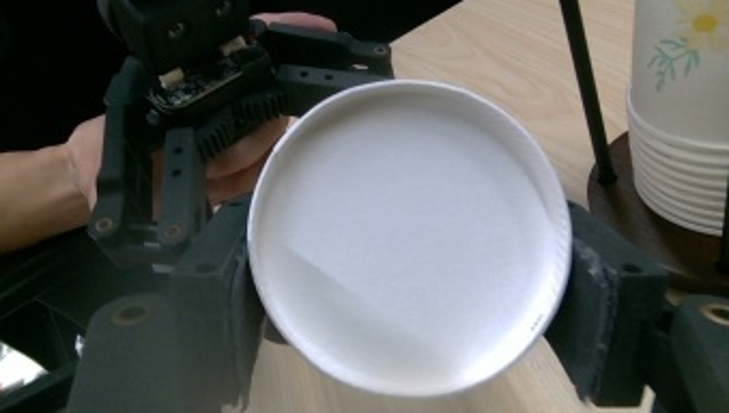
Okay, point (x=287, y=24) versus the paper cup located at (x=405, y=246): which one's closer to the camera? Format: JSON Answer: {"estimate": "paper cup located at (x=405, y=246)"}
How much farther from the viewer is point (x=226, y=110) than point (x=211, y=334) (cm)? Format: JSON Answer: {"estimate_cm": 10.8}
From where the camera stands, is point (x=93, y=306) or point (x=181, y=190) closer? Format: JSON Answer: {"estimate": "point (x=181, y=190)"}
